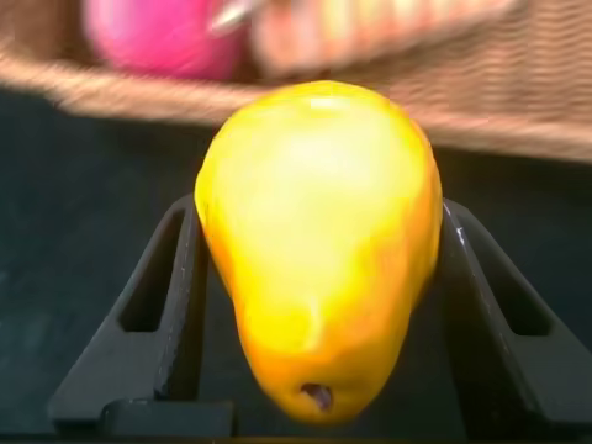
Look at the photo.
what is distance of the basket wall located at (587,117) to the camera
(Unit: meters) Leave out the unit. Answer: 0.241
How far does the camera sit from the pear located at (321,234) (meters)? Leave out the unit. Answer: 0.087
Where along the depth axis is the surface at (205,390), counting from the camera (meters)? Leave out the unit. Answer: 0.250
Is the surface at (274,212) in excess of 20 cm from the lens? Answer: No.
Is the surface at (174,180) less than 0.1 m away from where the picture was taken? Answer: No.
